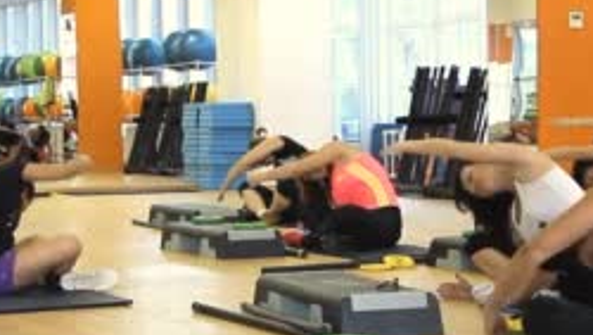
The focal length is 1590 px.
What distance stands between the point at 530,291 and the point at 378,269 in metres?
3.76

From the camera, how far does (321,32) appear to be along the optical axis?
16.4 m

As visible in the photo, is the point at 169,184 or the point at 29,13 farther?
the point at 29,13

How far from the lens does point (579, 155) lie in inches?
212

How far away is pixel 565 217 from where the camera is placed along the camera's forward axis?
152 inches

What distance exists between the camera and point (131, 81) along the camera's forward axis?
67.4 ft

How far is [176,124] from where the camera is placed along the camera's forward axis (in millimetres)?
17911

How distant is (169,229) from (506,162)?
4651 mm

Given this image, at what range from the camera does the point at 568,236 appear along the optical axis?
3810 mm

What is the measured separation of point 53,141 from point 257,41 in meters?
3.90

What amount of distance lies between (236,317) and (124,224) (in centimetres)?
542

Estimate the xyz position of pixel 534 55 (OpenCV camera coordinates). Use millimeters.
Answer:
(1639, -772, 10933)

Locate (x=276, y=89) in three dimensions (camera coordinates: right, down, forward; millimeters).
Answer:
(-198, -785, 16181)

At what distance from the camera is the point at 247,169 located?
8.70 metres

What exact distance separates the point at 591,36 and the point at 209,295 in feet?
15.6

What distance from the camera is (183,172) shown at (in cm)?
1721

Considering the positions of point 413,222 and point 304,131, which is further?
point 304,131

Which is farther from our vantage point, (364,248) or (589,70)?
(589,70)

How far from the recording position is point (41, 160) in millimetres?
7901

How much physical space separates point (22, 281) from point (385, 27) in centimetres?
1199

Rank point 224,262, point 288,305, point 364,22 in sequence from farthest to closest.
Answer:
point 364,22
point 224,262
point 288,305

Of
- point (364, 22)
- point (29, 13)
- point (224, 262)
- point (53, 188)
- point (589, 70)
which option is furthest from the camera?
point (29, 13)

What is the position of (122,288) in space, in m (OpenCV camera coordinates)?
(-0.80, 0.56, 7.47)
